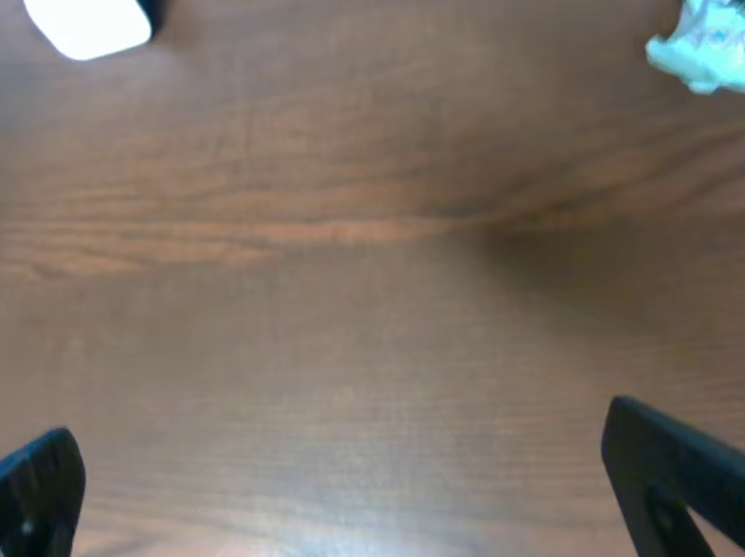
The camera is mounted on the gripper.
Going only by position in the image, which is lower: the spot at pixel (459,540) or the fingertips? the spot at pixel (459,540)
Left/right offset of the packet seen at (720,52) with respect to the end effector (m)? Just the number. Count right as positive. 0.22
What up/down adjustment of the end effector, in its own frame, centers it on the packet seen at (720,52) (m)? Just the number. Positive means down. -0.07
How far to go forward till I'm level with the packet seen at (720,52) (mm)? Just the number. 241
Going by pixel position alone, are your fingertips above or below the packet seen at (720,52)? below
